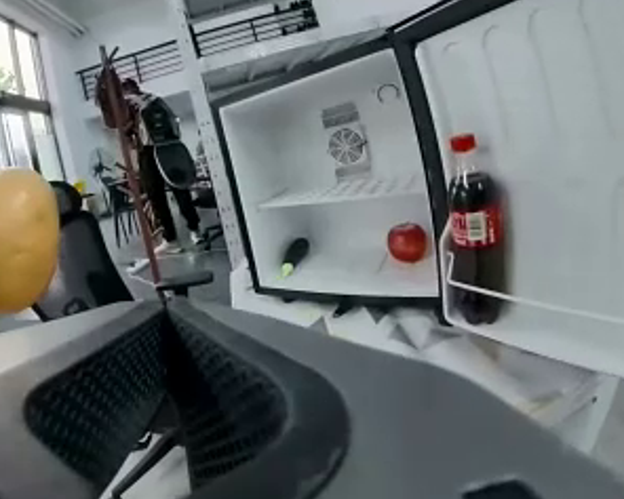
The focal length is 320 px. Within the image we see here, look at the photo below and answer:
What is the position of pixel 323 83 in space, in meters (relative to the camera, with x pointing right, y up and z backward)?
(0.041, 0.313, -0.588)

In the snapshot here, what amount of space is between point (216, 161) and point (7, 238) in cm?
91.0

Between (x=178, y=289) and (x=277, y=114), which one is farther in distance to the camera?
(x=178, y=289)

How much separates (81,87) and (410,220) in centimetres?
722.7

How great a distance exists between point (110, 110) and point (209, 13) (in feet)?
2.493

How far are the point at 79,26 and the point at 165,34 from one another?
200.5cm

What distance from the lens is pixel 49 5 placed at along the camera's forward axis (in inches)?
121.43

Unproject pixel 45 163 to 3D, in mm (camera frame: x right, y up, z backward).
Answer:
(-4623, 1287, -4172)

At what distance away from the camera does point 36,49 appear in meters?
3.616

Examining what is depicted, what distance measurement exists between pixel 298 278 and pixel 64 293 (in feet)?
2.645

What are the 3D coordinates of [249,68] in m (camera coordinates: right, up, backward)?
(-0.196, 0.682, -1.089)

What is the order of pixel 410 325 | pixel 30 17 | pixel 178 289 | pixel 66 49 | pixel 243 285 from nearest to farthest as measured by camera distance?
pixel 410 325 → pixel 243 285 → pixel 178 289 → pixel 30 17 → pixel 66 49

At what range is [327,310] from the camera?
71.0 cm

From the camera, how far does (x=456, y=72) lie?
0.379 m

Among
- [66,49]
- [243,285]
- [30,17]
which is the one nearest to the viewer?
[243,285]

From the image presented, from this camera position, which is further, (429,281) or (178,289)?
(178,289)

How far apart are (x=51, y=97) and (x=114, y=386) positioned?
6.766 meters

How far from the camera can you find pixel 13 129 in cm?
330.2

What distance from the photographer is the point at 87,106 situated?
5041mm

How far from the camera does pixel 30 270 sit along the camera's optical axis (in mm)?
131

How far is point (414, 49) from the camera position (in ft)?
1.319

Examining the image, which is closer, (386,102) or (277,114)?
(386,102)

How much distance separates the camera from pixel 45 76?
3901 mm
